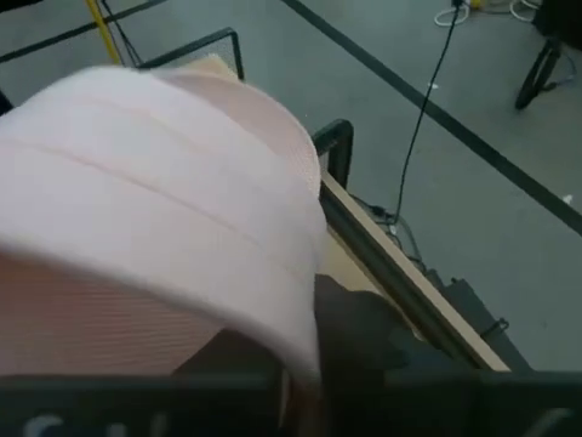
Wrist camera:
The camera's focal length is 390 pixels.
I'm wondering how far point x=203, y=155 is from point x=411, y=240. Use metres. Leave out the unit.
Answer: 1.35
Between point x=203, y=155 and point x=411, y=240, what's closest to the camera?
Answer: point x=203, y=155
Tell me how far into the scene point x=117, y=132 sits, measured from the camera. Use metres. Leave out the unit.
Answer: 0.08
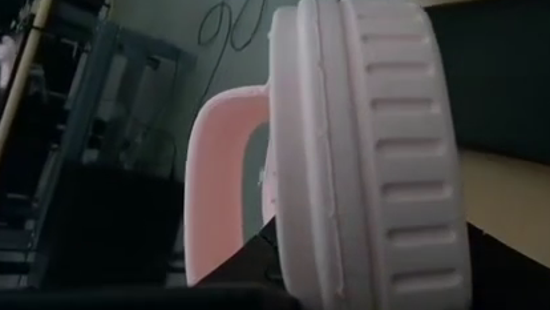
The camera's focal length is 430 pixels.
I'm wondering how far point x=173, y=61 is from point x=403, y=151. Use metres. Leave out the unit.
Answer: 2.95
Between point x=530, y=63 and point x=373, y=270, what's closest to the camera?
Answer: point x=373, y=270
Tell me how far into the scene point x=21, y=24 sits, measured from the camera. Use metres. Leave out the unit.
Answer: 2.38
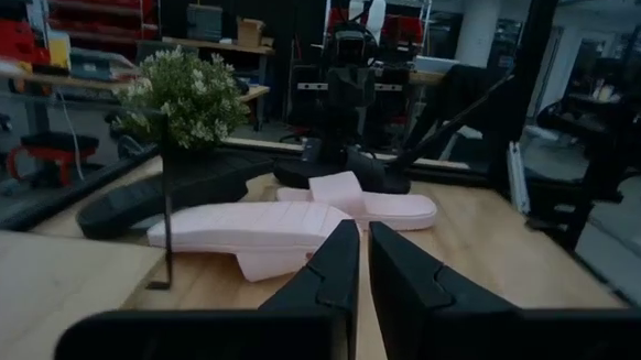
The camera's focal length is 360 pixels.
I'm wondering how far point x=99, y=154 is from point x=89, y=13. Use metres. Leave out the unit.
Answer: 2.76
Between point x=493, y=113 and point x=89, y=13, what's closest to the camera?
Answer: point x=493, y=113
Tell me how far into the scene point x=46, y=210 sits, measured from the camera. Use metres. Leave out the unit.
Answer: 0.48
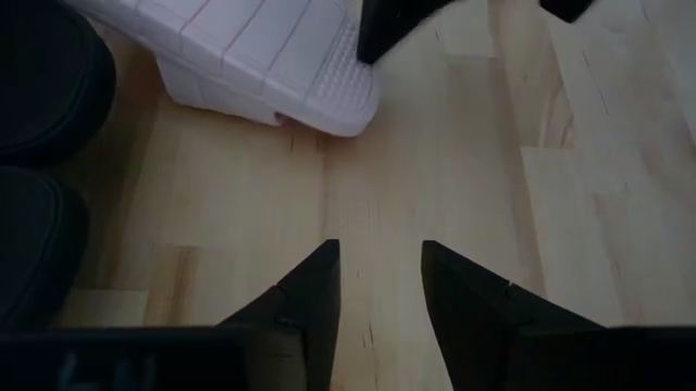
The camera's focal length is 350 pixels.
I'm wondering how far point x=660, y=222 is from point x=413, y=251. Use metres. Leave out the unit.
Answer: 0.18
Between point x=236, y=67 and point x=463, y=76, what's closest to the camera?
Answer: point x=236, y=67
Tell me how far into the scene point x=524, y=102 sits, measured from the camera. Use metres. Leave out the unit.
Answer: 0.27
